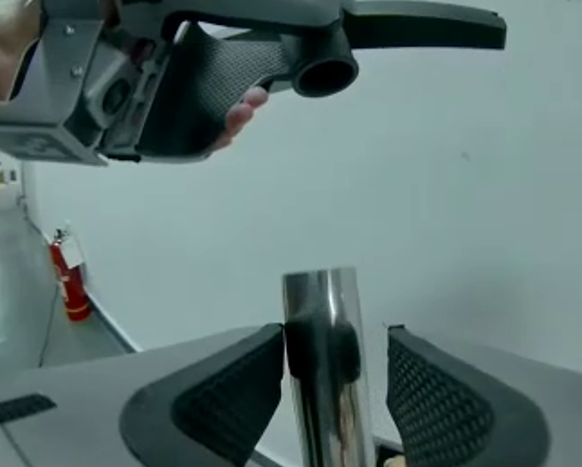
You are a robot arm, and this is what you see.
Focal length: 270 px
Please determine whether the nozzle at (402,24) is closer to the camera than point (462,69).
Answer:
Yep.
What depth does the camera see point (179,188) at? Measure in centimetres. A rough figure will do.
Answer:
54 centimetres.
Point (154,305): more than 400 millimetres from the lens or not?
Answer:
Yep.
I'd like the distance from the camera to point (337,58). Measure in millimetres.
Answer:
116 millimetres.
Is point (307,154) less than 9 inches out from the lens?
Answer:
Nope.
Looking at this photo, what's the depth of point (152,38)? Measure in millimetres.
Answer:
116 millimetres.
